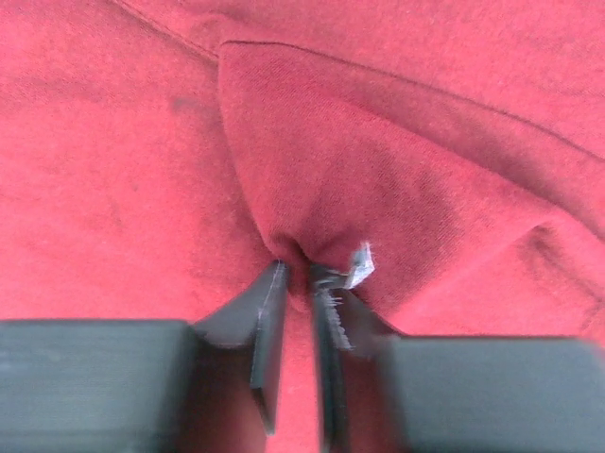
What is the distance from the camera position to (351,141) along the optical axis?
129 millimetres

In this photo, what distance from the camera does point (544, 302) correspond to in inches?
6.58

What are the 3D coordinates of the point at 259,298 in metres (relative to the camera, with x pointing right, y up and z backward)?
(-0.012, -0.020, -0.102)

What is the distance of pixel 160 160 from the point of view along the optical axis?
0.137 m

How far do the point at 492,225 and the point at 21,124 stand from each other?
0.543 ft

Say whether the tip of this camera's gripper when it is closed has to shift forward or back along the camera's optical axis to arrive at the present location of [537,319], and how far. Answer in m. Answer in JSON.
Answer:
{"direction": "forward", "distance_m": 0.020}

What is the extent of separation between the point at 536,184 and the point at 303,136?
3.92 inches

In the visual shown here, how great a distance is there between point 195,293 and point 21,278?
6.9cm

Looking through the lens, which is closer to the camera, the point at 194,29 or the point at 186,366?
the point at 186,366

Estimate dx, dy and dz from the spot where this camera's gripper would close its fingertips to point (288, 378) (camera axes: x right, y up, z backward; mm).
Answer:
(-4, -53, -22)

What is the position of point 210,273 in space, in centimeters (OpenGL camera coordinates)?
(-3.8, -1.9, -15.2)

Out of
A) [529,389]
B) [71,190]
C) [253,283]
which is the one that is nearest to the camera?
[529,389]

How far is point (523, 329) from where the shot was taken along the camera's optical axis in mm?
170

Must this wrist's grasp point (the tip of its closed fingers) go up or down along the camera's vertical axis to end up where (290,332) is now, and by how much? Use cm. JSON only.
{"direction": "down", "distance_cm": 2.9}

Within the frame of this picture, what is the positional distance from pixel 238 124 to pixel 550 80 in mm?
118

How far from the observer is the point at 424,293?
127 millimetres

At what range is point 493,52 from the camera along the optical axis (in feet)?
0.441

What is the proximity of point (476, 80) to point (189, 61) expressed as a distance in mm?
105

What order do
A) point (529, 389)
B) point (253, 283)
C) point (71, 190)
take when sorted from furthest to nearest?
point (71, 190), point (253, 283), point (529, 389)

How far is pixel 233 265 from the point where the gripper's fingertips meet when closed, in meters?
0.026

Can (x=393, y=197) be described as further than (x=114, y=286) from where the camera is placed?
No

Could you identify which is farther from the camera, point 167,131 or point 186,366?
point 167,131

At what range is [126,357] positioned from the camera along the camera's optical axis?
0.108 feet

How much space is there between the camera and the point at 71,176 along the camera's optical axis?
13.6 cm

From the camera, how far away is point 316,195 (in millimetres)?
134

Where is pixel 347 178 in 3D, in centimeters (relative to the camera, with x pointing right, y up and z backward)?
(1.5, 1.7, -13.0)

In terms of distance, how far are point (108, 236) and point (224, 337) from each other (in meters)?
0.094
